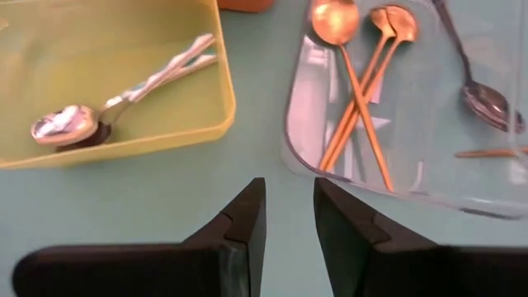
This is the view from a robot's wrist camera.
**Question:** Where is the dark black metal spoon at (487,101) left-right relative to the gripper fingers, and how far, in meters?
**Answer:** 0.218m to the right.

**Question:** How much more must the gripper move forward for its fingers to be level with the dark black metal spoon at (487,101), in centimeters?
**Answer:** 17.5cm.

